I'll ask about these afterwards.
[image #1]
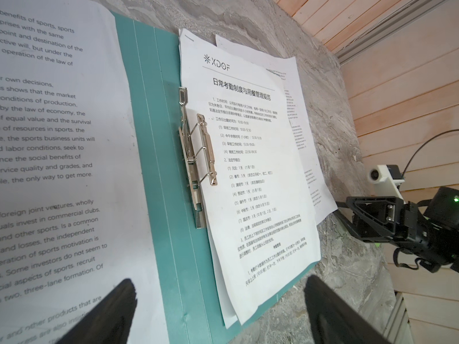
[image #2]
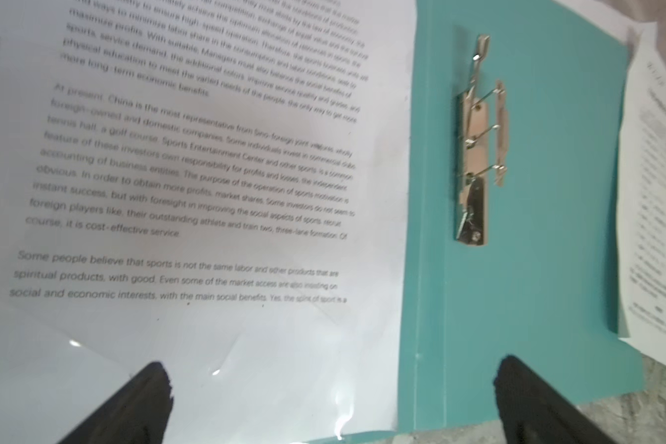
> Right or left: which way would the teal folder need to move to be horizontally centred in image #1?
right
